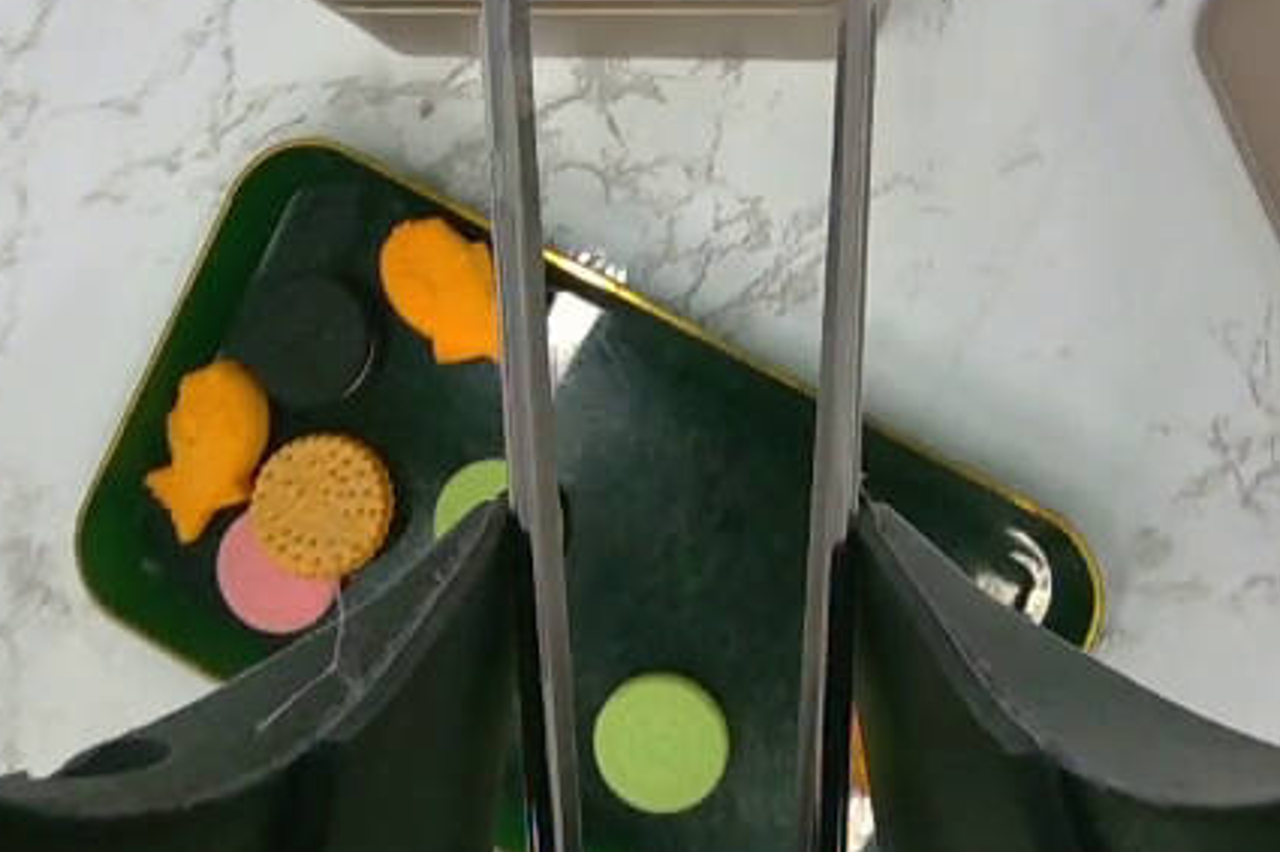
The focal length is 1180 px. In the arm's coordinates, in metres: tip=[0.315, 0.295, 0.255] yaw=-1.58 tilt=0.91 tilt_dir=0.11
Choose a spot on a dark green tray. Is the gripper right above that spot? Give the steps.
Dark green tray: at (685, 441)
Where the gripper would land: (800, 459)
Error right in the picture ≈ -0.038 m
Error up in the picture ≈ 0.007 m
Picture right, in the arm's axes = (cos(yaw), sin(yaw)) = (cos(-1.58), sin(-1.58)) = (-0.009, -1.000)
Picture up, in the arm's axes = (-sin(yaw), cos(yaw)) = (1.000, -0.009)
Move = error right × picture right + error up × picture up = -0.038 × (-0.009, -1.000) + 0.007 × (1.000, -0.009) = (0.007, 0.038) m
Goal = tip + move = (0.315, 0.295) + (0.007, 0.038) = (0.322, 0.333) m
Distance to move = √(0.007² + 0.038²) = 0.039 m
Lined up (within 0.02 m)? 0.039 ≥ 0.02, so no
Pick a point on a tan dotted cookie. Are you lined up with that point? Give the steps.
Tan dotted cookie: at (323, 492)
Where the gripper would land: (800, 459)
Error right in the picture ≈ -0.159 m
Error up in the picture ≈ -0.010 m
Picture right, in the arm's axes = (cos(yaw), sin(yaw)) = (cos(-1.58), sin(-1.58)) = (-0.009, -1.000)
Picture up, in the arm's axes = (-sin(yaw), cos(yaw)) = (1.000, -0.009)
Move = error right × picture right + error up × picture up = -0.159 × (-0.009, -1.000) + (-0.010) × (1.000, -0.009) = (-0.009, 0.159) m
Goal = tip + move = (0.315, 0.295) + (-0.009, 0.159) = (0.306, 0.454) m
Distance to move = √((-0.009)² + 0.159²) = 0.159 m
Lined up (within 0.02 m)? 0.159 ≥ 0.02, so no
